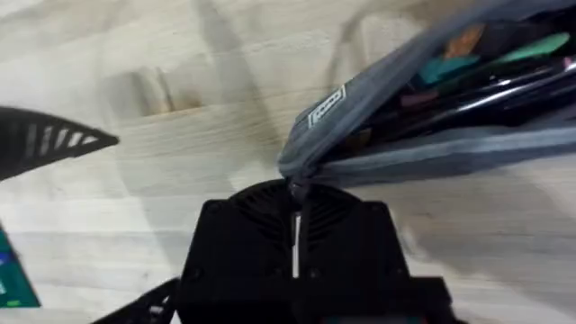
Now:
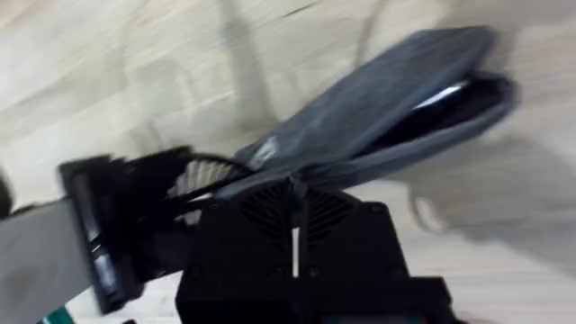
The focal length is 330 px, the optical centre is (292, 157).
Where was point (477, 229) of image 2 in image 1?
[541, 242]
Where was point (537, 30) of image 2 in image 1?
out of view
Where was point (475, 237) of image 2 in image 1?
[537, 250]
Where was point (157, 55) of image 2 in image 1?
out of view
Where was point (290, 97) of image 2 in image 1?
[347, 58]
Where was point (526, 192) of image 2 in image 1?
out of view
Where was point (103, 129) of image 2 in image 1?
[100, 67]
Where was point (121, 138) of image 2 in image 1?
[121, 81]
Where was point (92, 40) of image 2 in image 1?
out of view
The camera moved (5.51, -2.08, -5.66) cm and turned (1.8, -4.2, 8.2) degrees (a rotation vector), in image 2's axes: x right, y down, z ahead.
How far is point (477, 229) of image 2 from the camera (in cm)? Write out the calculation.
In image 1: (541, 242)
Lens distortion: small
With the camera's turn undone = (541, 242) rotated by (-1.8, 4.2, -8.2) degrees = (595, 218)
Shift in x = 595 - 477 = 118 px
Pixels from centre = 595 - 292 = 303 px
Depth = (focal length * move right - pixels from centre * move ahead) / shift = (330 * 5.51 - 303 * (-5.66)) / 118 = (1818.3 - (-1714.98)) / 118 = 3533.28 / 118 = 29.9 cm
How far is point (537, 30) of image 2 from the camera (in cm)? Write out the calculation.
In image 1: out of view, so can't triangulate
Depth ≈ 24.0 cm
